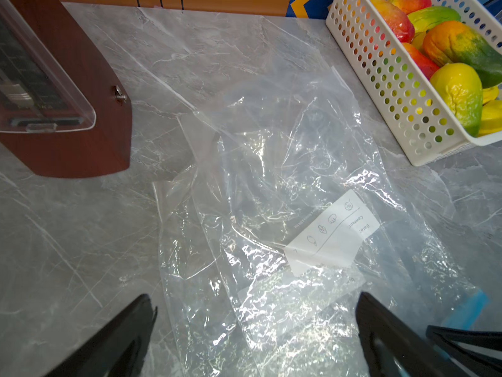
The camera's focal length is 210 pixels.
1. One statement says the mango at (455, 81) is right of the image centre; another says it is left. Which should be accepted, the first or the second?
the first
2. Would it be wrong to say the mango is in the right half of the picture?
no
